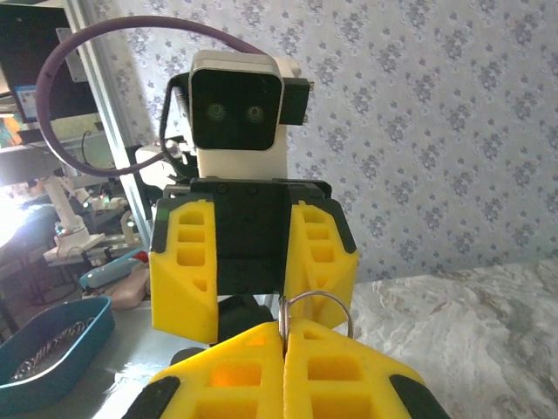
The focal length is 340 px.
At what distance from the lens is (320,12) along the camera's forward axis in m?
0.613

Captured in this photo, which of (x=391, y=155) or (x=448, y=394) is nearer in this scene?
(x=448, y=394)

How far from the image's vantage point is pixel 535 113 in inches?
24.69

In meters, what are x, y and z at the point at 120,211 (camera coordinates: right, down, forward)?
(-0.575, 0.007, 1.222)

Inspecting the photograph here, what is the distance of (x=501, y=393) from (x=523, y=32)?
585 mm

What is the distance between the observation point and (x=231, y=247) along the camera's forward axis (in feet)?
0.632

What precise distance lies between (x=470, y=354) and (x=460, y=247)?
0.303 meters

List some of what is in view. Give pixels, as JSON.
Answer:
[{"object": "keyring", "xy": [320, 304]}]

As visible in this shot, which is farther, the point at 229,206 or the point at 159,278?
the point at 229,206

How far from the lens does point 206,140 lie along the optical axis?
177mm

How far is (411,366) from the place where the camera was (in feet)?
1.535

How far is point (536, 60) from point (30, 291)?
3024mm

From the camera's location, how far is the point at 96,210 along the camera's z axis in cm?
122.7

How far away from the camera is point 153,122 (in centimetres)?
70.3

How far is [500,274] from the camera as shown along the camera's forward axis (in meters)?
0.630

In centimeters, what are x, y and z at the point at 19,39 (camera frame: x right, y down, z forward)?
(-53.8, -35.1, 69.7)

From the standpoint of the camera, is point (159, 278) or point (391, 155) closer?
point (159, 278)

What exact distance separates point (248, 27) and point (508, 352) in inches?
26.40
